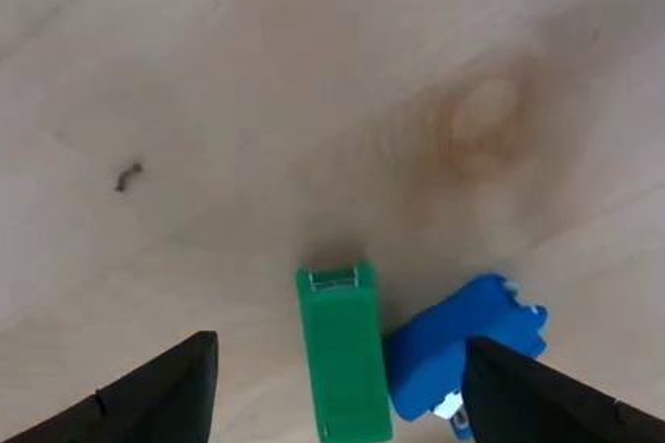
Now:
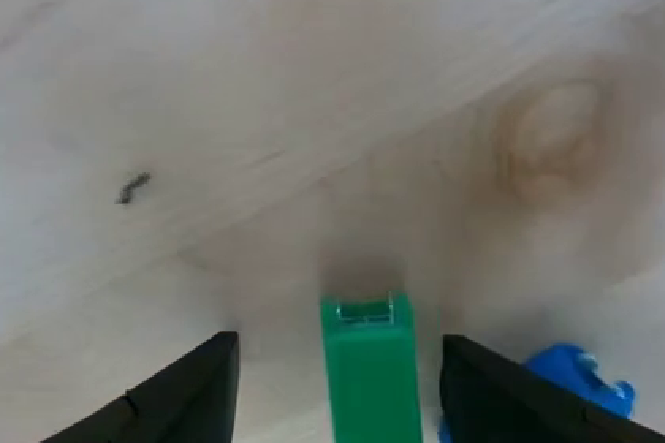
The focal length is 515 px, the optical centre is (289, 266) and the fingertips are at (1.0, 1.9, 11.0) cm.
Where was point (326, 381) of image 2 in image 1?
[303, 337]
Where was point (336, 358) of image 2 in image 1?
[310, 317]
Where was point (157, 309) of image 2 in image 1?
[153, 286]
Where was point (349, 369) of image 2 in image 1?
[322, 325]
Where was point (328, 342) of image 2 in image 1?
[303, 304]
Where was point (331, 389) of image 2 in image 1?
[307, 343]
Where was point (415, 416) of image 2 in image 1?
[379, 359]
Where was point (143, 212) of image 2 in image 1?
[137, 199]
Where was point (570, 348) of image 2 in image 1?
[496, 278]
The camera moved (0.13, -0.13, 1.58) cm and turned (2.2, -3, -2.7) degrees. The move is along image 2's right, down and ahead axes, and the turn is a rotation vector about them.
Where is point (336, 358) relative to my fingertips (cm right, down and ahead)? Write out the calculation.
In image 1: (310, 317)
Lens distortion: small
With the camera's turn undone = (310, 317) rotated by (-2.2, 3, 2.7) degrees = (334, 339)
Disparity in y = 339 − 358 = -19 px
Pixels from centre = 339 − 266 = 73 px
Depth = (focal length × move down − pixels from centre × move ahead) / disparity = (515 × (-0.13) − 73 × 1.58) / (-19) = (-66.95 − 115.34) / (-19) = -182.29 / (-19) = 9.6 cm
Right of the camera = (x − centre x) × depth / focal length = (336 − 289) × 9.6 / 515 = 0.9 cm
Down from the camera = (y − centre y) × depth / focal length = (358 − 266) × 9.6 / 515 = 1.7 cm
From the fingertips = (right, down, depth) − fingertips = (0.9, 1.7, 9.6) − (1.0, 1.9, 11.0) = (-0.1, -0.2, -1.4) cm
Between the fingers? yes
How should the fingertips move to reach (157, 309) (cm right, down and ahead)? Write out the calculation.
In image 1: (153, 286)
Lens distortion: small
With the camera's turn undone = (153, 286) rotated by (-2.2, 3, 2.7) degrees = (180, 300)
Disparity in x = 180 − 157 = 23 px
Pixels from centre = 180 − 289 = -109 px
Depth = (focal length × move right − pixels from centre × move ahead) / disparity = (515 × 0.13 − (-109) × 1.58) / 23 = (66.95 − (-172.22)) / 23 = 239.17 / 23 = 10.4 cm
Right of the camera = (x − centre x) × depth / focal length = (157 − 289) × 10.4 / 515 = -2.7 cm
Down from the camera = (y − centre y) × depth / focal length = (309 − 266) × 10.4 / 515 = 0.9 cm
From the fingertips = (right, down, depth) − fingertips = (-2.7, 0.9, 10.4) − (1.0, 1.9, 11.0) = (-3.7, -1.0, -0.6) cm
Between the fingers? maybe
